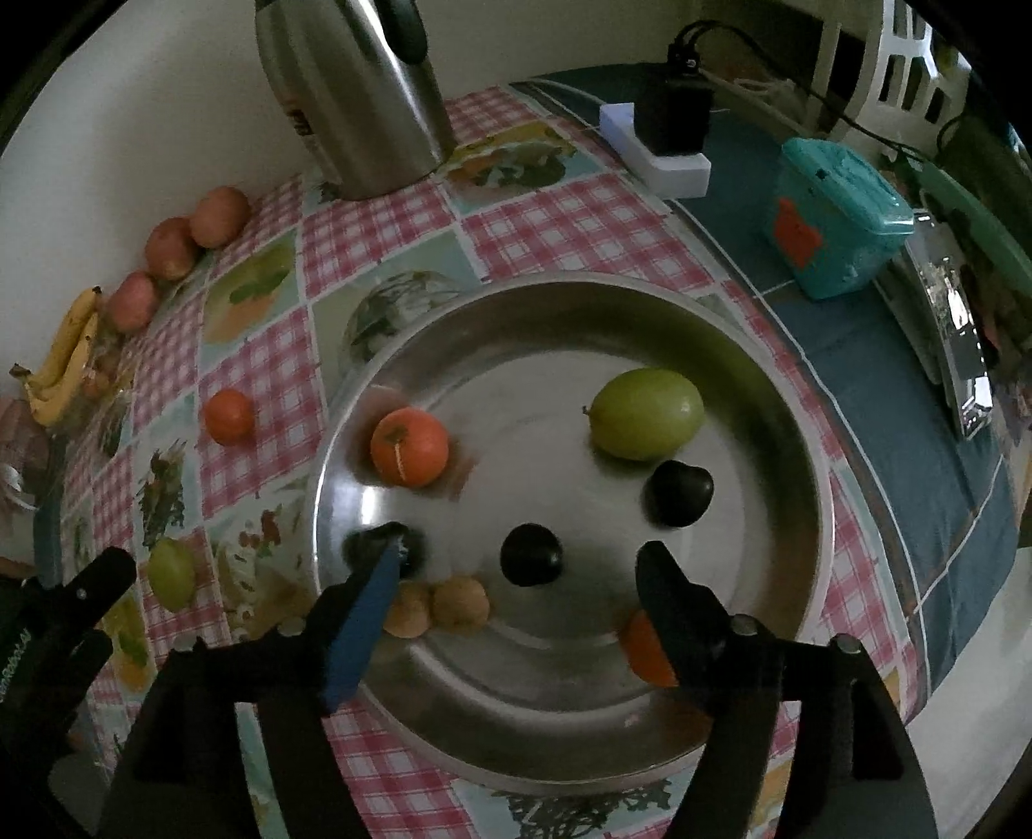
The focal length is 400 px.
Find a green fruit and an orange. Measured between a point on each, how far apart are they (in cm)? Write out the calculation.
Green fruit: at (646, 412), depth ≈ 15.1 cm
Orange: at (410, 441), depth ≈ 16.6 cm
Gap in the image plane ≈ 9.8 cm
Depth gap = 16.6 − 15.1 = 1.5 cm
Distance = √(gap in the image plane² + depth gap²) = √(9.8² + 1.5²) = 9.9 cm
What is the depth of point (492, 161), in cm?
26.3
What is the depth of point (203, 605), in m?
0.192
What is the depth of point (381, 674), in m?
0.145
